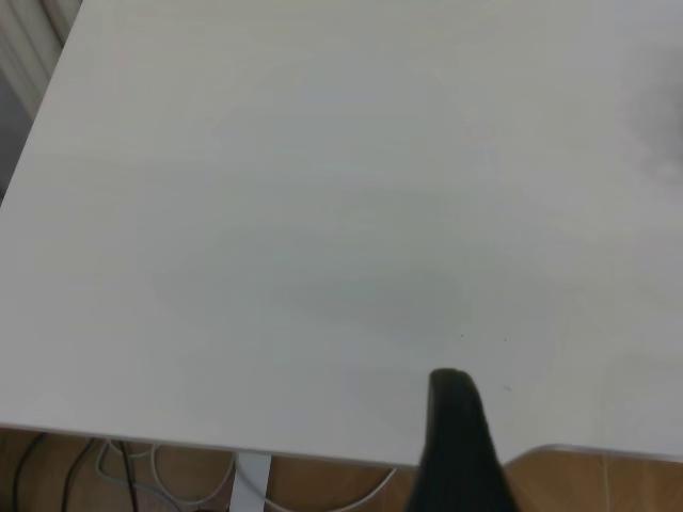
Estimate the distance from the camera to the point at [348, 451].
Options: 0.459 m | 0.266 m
0.459 m
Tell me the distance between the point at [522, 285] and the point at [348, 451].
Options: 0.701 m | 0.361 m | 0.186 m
0.186 m
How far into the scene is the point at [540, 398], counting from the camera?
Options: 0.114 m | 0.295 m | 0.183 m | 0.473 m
0.473 m
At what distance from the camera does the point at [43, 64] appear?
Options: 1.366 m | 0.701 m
0.701 m
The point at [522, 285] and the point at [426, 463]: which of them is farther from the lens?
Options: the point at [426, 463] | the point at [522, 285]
the point at [522, 285]
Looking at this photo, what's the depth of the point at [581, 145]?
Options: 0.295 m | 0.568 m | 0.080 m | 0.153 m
0.568 m
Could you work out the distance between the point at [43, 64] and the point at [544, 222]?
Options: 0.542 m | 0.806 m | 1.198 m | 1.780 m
0.542 m
